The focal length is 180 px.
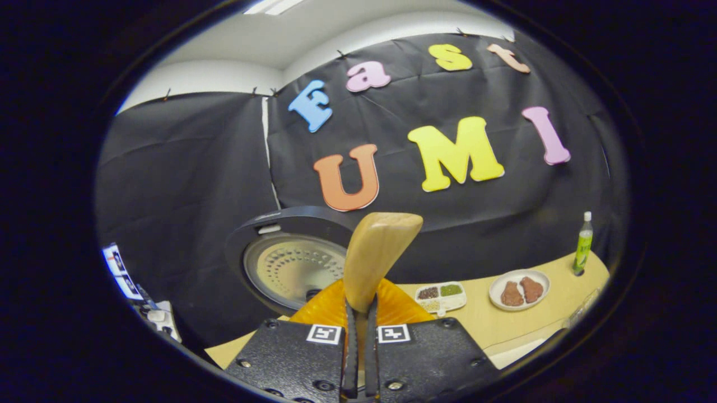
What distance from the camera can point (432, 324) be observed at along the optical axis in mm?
61

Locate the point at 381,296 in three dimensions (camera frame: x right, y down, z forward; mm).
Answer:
(14, 68, 103)

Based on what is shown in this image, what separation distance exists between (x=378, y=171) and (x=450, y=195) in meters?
0.315

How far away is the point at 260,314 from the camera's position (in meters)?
0.730

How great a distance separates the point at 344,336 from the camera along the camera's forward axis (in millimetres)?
60

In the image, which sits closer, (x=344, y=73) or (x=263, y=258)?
(x=263, y=258)

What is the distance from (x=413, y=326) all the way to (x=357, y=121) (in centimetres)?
85.5

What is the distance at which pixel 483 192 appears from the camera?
1.909 feet

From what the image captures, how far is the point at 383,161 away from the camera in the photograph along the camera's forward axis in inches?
28.44

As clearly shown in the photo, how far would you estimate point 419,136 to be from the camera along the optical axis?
2.193 feet

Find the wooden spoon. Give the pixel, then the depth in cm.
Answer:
(374, 254), 8.4 cm

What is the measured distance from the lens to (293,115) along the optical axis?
0.843m

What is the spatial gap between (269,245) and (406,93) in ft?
2.806

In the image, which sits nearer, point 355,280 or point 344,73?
point 355,280

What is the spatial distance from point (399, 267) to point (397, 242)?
26.37 inches

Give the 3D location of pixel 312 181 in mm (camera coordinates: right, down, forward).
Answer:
(-222, -131, 827)

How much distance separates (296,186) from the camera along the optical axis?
0.849 metres

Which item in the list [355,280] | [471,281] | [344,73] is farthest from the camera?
[344,73]
